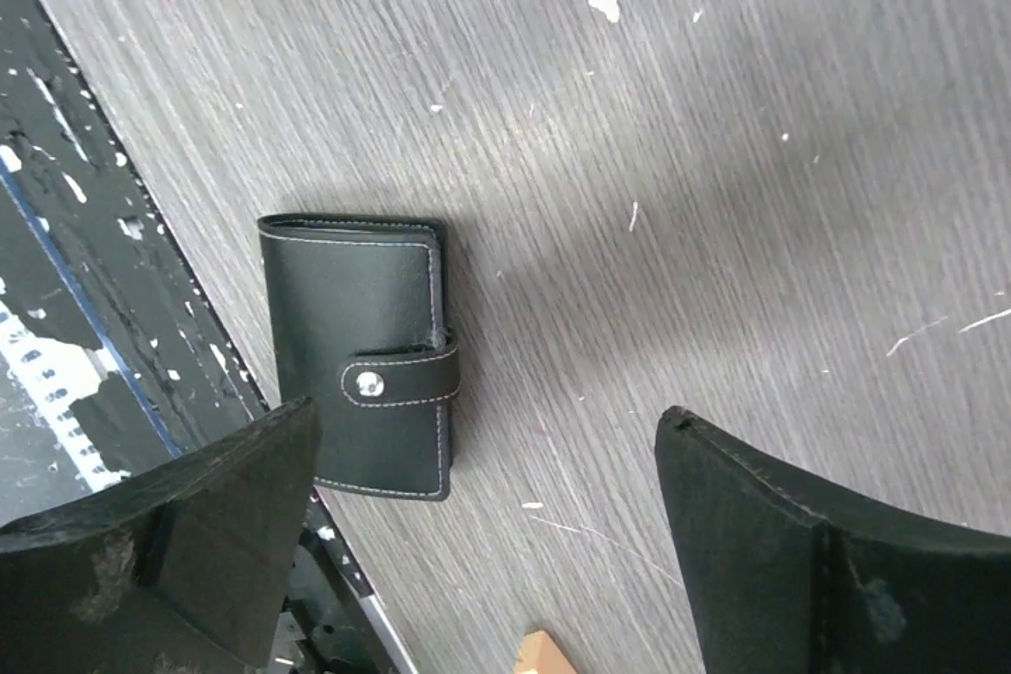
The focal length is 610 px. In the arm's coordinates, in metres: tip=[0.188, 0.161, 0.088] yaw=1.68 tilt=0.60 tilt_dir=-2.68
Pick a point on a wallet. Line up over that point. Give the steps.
Wallet: at (389, 351)
Spot straight below the gripper: (538, 325)
Error right in the image: about -0.049 m
Error up in the image: about -0.006 m
Image right, in the arm's axes = (cos(yaw), sin(yaw)) = (cos(1.68), sin(1.68)) = (-0.109, 0.994)
Image up, in the arm's axes = (-sin(yaw), cos(yaw)) = (-0.994, -0.109)
Move = error right * image right + error up * image up = -0.049 * (-0.109, 0.994) + (-0.006) * (-0.994, -0.109) = (0.011, -0.048) m
Target = tip + move = (0.188, 0.161) + (0.011, -0.048) = (0.199, 0.113) m
Length of the move = sqrt(0.011^2 + (-0.048)^2) = 0.049 m
Lined up already (within 0.02 m)? 0.049 >= 0.02, so no
